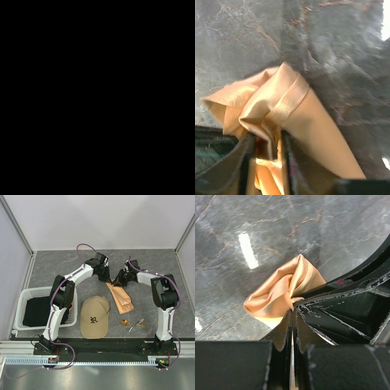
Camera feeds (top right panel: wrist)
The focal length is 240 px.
[INFO] the napkin near column 279, row 102 separation from fingertips: 4 centimeters
